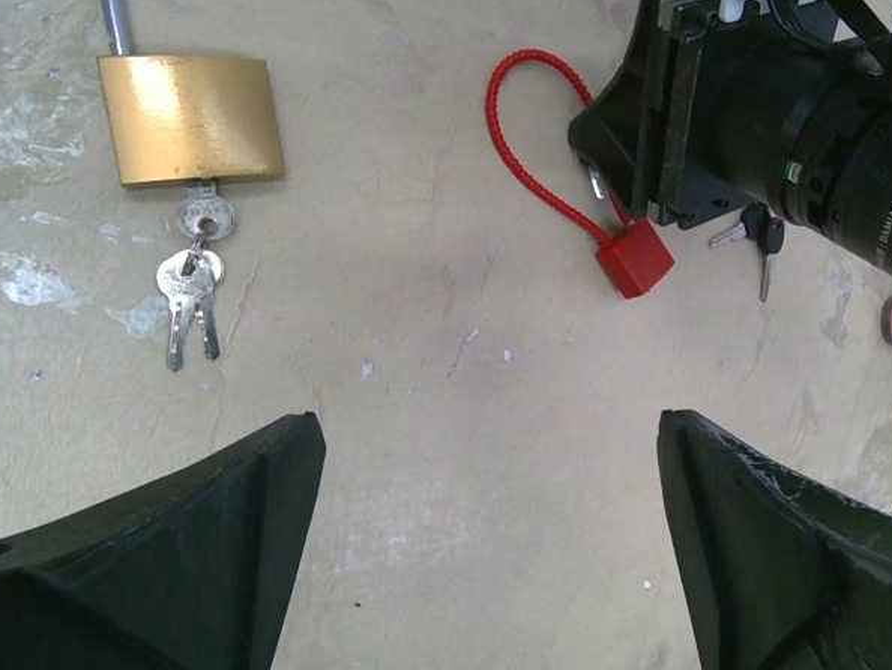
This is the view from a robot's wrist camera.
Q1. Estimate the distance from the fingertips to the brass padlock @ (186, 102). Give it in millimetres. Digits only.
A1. 176

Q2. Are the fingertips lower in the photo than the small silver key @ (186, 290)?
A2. yes

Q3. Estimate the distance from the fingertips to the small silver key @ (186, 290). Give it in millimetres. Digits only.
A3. 160

